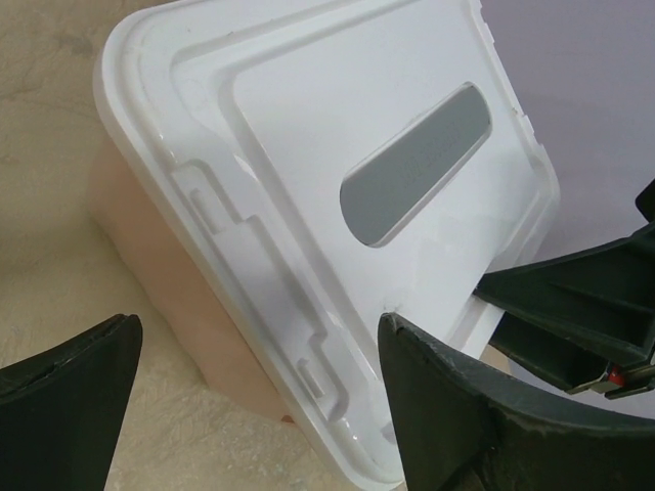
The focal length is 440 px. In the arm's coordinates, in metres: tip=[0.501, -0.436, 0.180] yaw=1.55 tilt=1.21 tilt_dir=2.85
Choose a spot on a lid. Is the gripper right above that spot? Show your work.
Lid: pixel (342, 168)
Going straight down, the gripper lands at: (248, 325)
Gap right in the picture ≈ 0.040 m
Gap up in the picture ≈ 0.069 m
Picture right, in the arm's axes = (cos(yaw), sin(yaw)) = (cos(1.55), sin(1.55)) = (0.021, 1.000)
Picture up, in the arm's axes = (-sin(yaw), cos(yaw)) = (-1.000, 0.021)
Move = gap right × picture right + gap up × picture up = 0.040 × (0.021, 1.000) + 0.069 × (-1.000, 0.021) = (-0.068, 0.041) m
Goal = tip + move = (0.501, -0.436) + (-0.068, 0.041) = (0.433, -0.395) m
Distance to move = √((-0.068)² + 0.041²) = 0.079 m
Lined up (within 0.02 m)? 0.079 ≥ 0.02, so no
